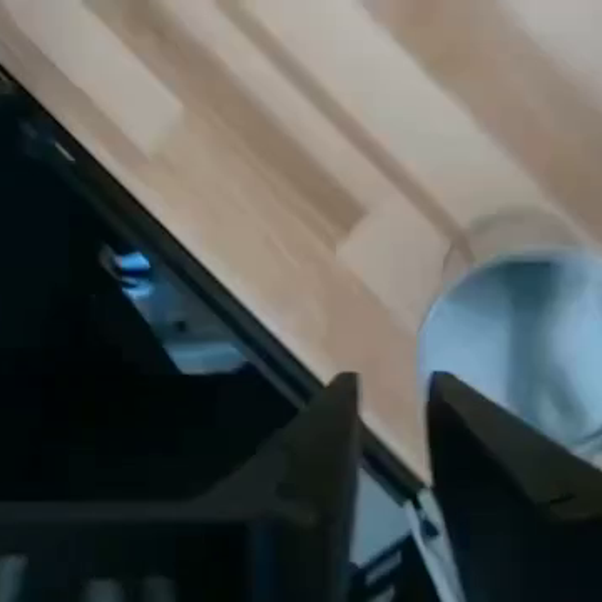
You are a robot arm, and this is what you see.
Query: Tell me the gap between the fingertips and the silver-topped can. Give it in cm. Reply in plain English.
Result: Around 15.8 centimeters, I'd say.
